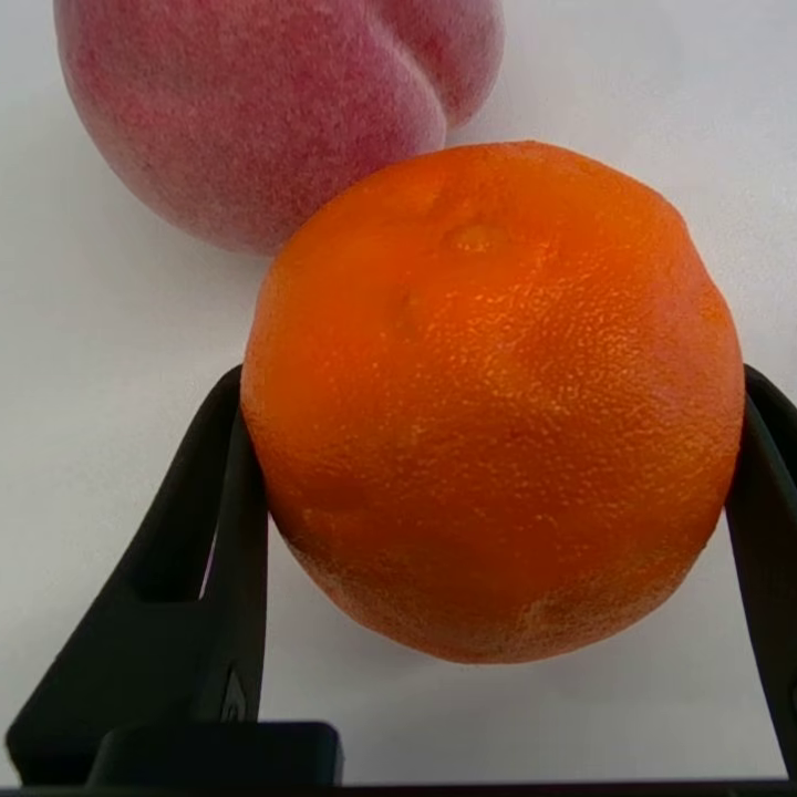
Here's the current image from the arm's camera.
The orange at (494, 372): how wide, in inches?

2.5

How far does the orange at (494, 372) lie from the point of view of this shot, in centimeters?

7.8

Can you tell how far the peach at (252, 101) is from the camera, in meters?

0.096

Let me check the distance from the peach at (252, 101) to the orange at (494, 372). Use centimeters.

5.3

